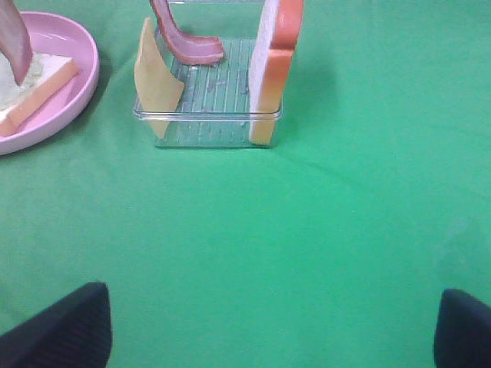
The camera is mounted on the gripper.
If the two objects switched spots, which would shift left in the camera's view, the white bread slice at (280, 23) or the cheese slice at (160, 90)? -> the white bread slice
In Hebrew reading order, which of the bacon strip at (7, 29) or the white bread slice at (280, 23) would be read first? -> the white bread slice
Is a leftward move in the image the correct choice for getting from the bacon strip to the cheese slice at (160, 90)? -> no
